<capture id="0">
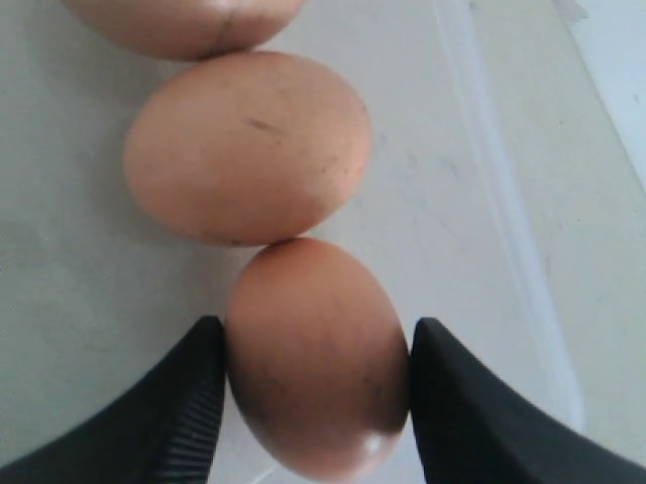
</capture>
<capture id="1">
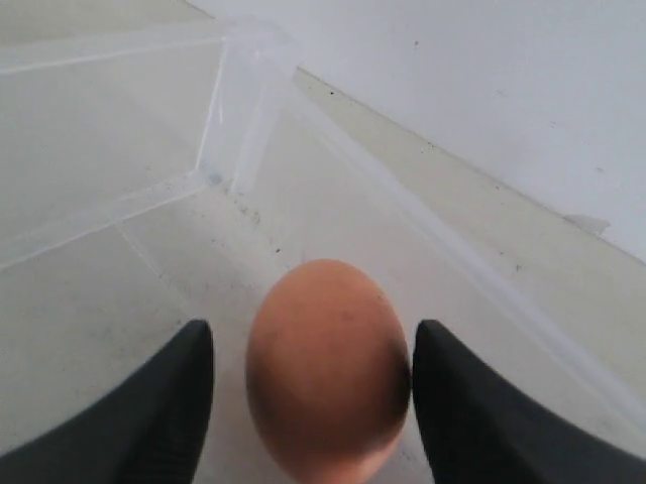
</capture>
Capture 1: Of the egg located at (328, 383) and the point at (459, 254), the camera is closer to the egg located at (328, 383).
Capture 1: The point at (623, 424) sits 195 mm from the camera.
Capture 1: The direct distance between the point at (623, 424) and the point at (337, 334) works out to 148 mm.
